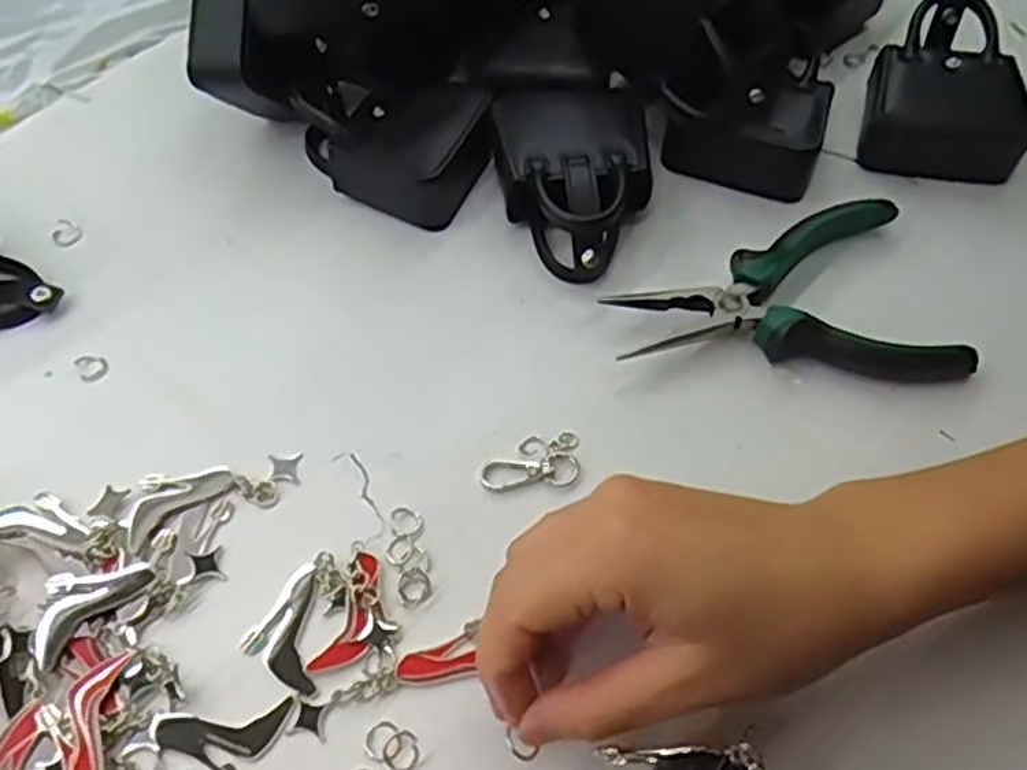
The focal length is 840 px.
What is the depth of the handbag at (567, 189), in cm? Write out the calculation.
Edge pixels: (572, 91), (572, 283)
Actual span ≈ 9.6 cm
Span in the image = 283 − 91 = 192 px
Depth = focal length × actual span ÷ span in the image = 840 × 9.6 ÷ 192 = 42.0 cm
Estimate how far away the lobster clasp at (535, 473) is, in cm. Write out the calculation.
Edge pixels: (479, 477), (580, 468)
Actual span ≈ 4.2 cm
Span in the image = √((580 − 479)² + (477 − 468)²) = 101 px
Depth = focal length × actual span ÷ span in the image = 840 × 4.2 ÷ 101 = 34.9 cm
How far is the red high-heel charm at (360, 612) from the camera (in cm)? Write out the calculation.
Edge pixels: (371, 553), (320, 673)
Actual span ≈ 4.8 cm
Span in the image = √((371 − 320)² + (673 − 553)²) = 130 px
Depth = focal length × actual span ÷ span in the image = 840 × 4.8 ÷ 130 = 31.0 cm
